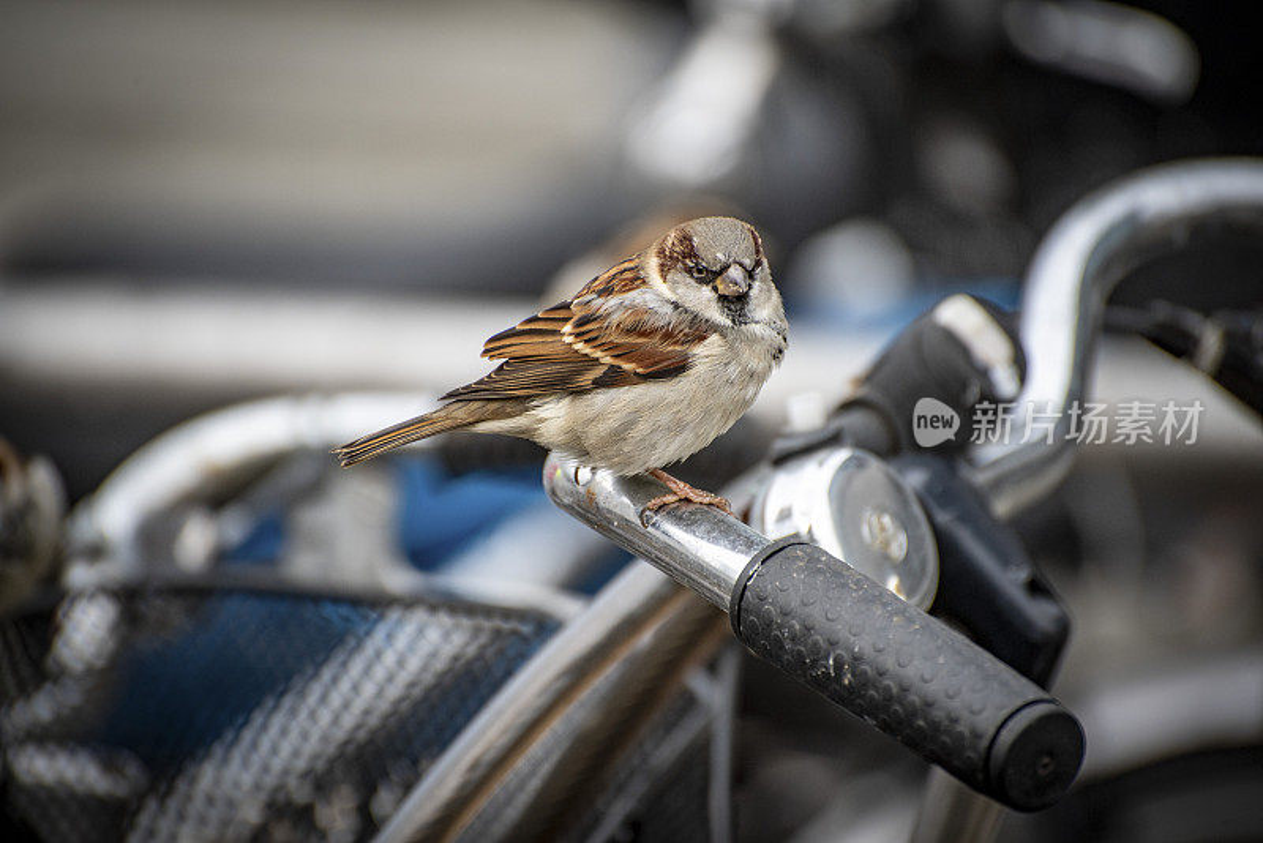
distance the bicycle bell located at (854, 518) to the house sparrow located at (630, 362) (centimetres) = 8.1
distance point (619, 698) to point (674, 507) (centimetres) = 14.2
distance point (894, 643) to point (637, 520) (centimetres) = 9.0
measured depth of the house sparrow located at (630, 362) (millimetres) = 508
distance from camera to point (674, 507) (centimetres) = 52.4
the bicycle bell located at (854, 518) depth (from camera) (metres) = 0.526
